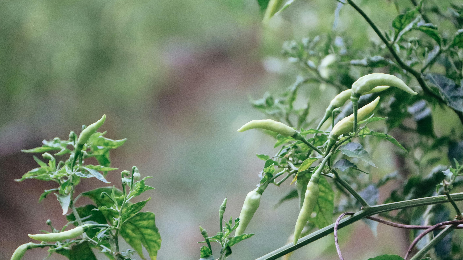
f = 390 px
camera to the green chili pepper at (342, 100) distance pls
293 millimeters.
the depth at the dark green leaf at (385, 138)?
260 millimeters.
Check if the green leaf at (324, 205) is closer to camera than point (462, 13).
Yes.
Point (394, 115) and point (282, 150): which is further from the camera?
Point (394, 115).
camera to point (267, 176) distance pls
279 millimeters.
